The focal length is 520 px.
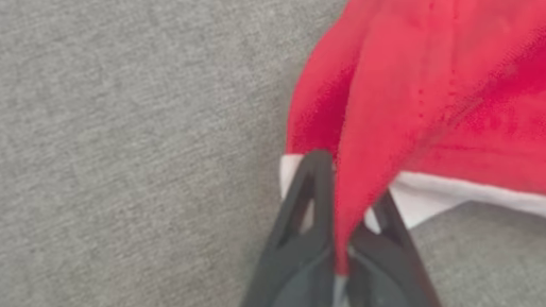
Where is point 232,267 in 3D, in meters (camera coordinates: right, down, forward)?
(-0.009, 0.027, 0.132)

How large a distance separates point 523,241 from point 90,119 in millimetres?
115

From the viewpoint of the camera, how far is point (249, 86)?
0.139 metres

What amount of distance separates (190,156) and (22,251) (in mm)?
43

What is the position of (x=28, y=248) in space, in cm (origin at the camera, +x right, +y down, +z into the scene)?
(-5.6, 2.1, 13.3)

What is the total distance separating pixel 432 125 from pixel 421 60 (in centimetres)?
1.6

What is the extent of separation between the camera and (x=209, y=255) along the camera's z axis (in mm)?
132

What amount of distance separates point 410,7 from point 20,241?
10.8cm

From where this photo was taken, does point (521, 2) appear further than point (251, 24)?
No

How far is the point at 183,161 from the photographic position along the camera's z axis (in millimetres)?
136

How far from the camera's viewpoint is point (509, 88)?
12.7 centimetres

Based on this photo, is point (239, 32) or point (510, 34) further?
point (239, 32)

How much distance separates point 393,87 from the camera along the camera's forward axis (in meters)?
0.115

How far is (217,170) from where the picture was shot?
13.5cm

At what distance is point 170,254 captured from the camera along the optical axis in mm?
132

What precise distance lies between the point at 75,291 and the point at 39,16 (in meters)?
0.071

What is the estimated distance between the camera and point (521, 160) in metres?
0.126

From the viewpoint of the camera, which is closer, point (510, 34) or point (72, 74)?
point (510, 34)

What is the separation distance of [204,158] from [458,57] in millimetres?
67

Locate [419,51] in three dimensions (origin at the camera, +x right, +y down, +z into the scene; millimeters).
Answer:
(34, -24, 121)

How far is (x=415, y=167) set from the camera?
0.124 meters
